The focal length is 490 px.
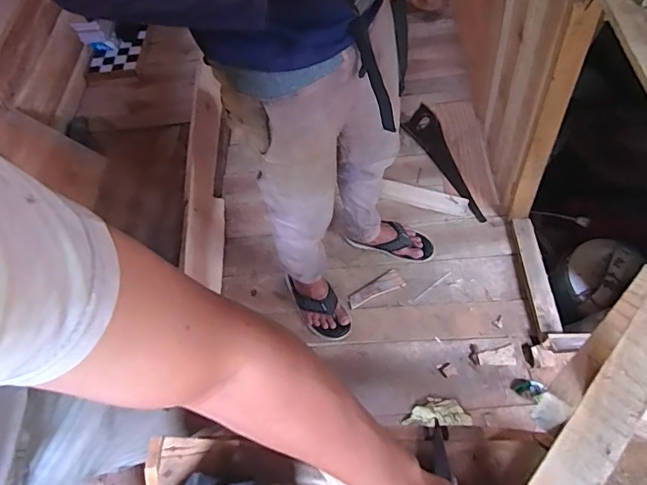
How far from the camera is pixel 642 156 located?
1.407m

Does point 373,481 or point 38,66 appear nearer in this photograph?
point 373,481

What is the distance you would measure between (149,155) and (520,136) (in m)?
1.320

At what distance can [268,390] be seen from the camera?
34.3 cm

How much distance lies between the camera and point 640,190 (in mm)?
1415

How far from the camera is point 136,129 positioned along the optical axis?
6.316 ft

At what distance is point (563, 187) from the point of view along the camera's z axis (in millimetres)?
1645

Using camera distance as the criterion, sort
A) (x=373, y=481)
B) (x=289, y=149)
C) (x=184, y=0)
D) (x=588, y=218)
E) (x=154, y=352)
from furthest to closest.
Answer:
(x=588, y=218) → (x=289, y=149) → (x=184, y=0) → (x=373, y=481) → (x=154, y=352)

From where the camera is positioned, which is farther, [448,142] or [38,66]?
[38,66]

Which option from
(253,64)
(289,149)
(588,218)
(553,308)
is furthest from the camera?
(588,218)

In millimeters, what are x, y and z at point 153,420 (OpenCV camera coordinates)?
(-224, 233, 704)

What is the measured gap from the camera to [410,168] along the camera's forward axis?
5.230ft

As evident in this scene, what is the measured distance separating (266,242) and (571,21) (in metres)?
1.030

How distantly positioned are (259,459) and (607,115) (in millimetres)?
1477

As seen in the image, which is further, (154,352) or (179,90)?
(179,90)

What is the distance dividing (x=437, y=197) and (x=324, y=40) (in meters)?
0.937

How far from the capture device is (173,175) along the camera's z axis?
1.754 m

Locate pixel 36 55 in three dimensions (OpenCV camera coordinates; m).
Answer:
(-1.091, -0.728, 1.869)

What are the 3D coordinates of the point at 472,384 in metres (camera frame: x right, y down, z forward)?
(0.374, 0.342, 1.229)

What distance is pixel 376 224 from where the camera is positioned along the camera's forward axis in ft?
4.361

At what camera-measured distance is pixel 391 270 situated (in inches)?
55.50

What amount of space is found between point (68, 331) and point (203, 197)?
1.452 m

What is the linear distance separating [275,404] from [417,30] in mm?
1875
